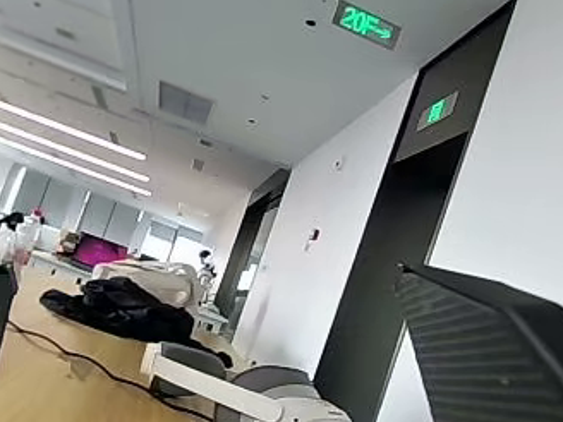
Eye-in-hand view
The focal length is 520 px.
Operator: Say the depth of pixel (512, 6). [m]
Robot: 2.331
Operator: Pixel (558, 7) or pixel (502, 371), farther from camera?
Robot: pixel (558, 7)
Operator: Quick check: how far is pixel (502, 371) from pixel (45, 318) in m?
Robot: 1.015
Operator: distance from camera to pixel (187, 381) in m?
Robot: 0.599
Operator: Which is closer to the camera if you compare pixel (45, 318) and pixel (514, 421)?
Robot: pixel (514, 421)
Operator: Estimate, in the real 3D scene, the distance from pixel (78, 302) to pixel (512, 6). [m]
Robot: 2.091
